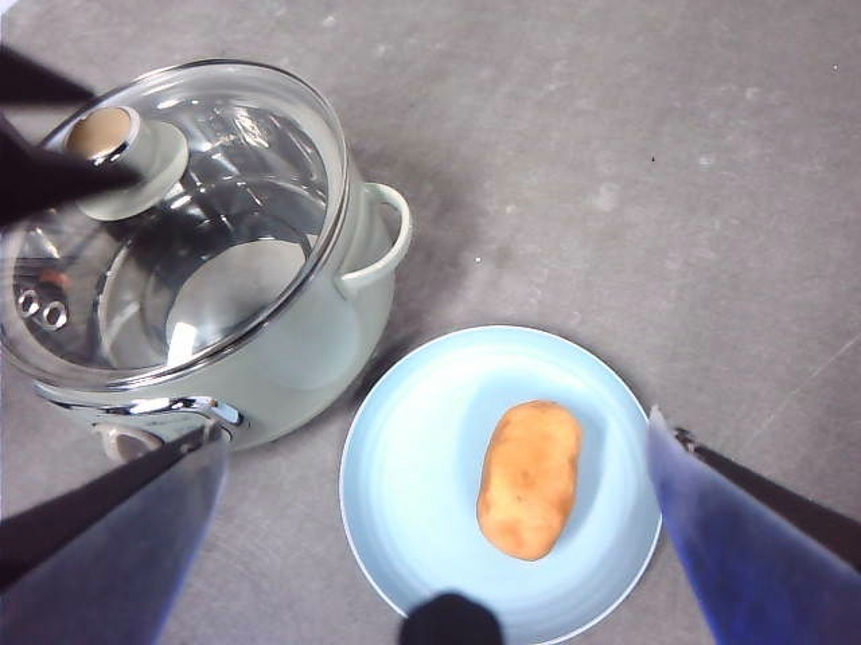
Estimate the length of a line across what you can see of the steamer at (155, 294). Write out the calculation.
Real size ~ 21.8 cm
Opposite edges: (35, 389), (346, 145)
Size in pixels = sqrt((346 - 35)**2 + (389 - 145)**2) = 395 px
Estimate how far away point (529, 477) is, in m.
0.342
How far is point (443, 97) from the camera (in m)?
0.573
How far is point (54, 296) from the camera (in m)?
0.395
